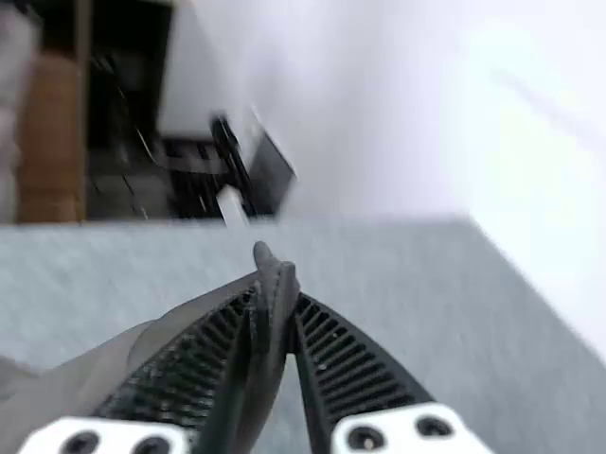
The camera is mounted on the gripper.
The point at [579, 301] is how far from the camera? 23.1 inches
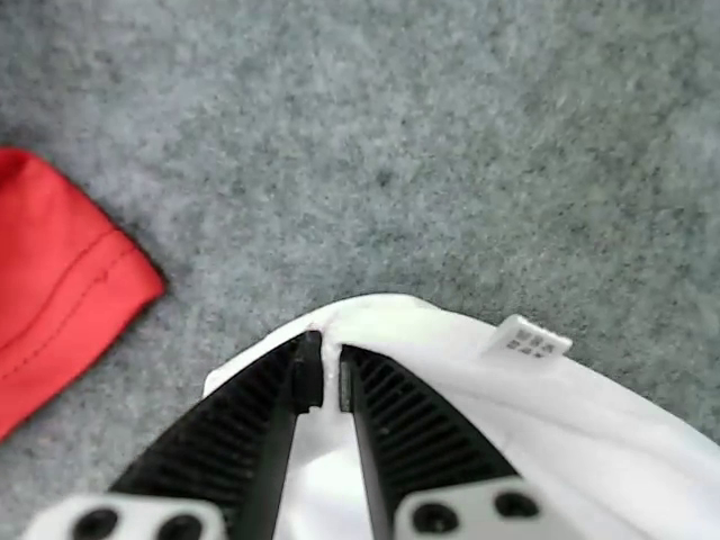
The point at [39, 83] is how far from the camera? 4.5 inches
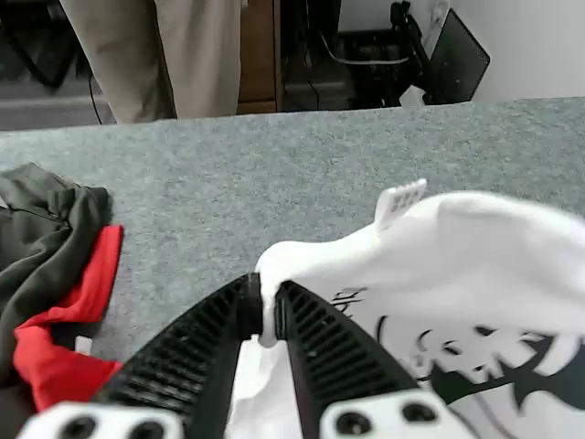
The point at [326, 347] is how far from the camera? 3.8 inches
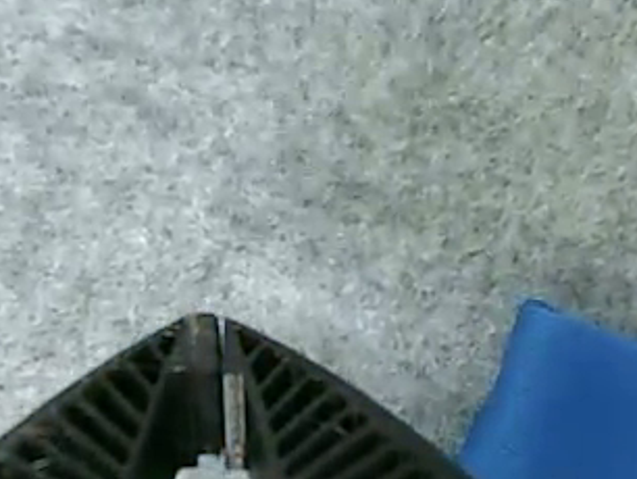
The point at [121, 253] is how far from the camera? 5.8 inches
